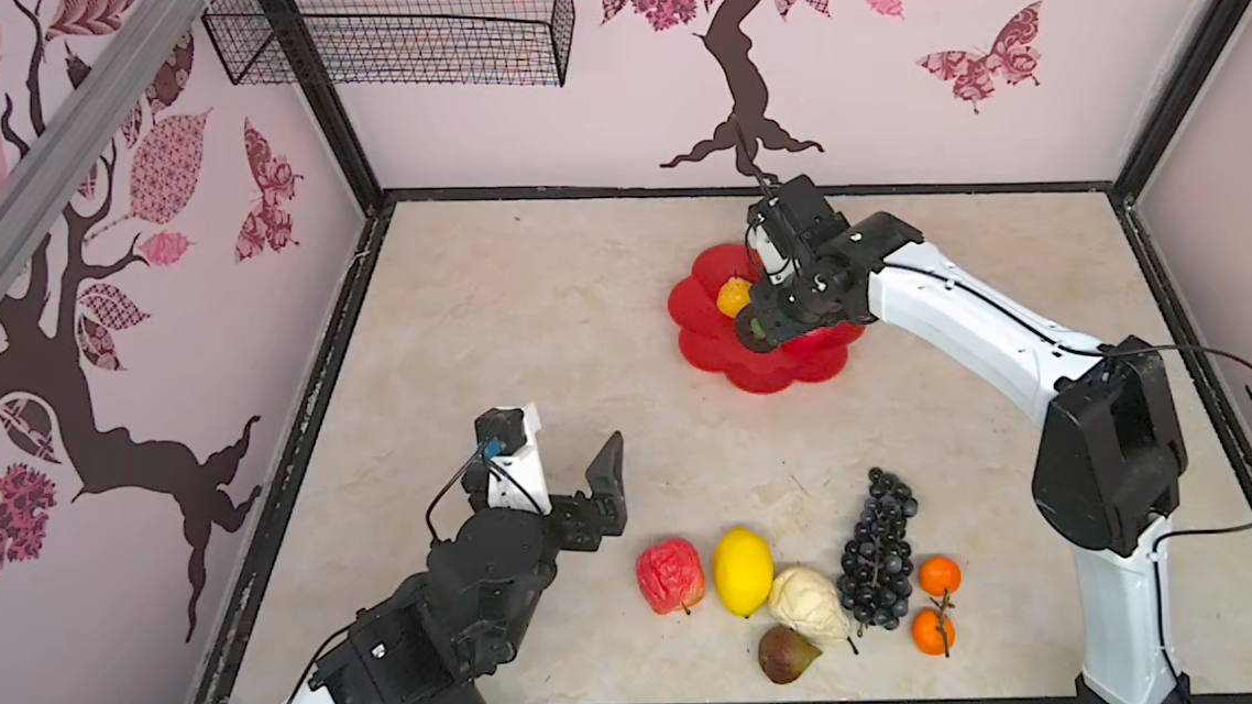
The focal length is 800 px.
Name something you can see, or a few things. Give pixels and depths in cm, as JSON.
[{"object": "brown green fig", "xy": [784, 653], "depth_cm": 77.3}, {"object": "black grape bunch", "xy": [875, 567], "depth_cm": 84.1}, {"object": "red pomegranate fruit", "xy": [672, 574], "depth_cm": 80.7}]
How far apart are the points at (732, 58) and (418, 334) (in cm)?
57.0
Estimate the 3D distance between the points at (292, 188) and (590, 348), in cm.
45.2
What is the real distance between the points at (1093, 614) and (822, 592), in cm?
26.5
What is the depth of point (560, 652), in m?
0.824
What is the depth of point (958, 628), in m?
0.830
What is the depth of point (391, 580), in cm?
58.0
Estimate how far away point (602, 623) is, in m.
0.836
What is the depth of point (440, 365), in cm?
104.9
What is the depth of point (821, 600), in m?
0.796
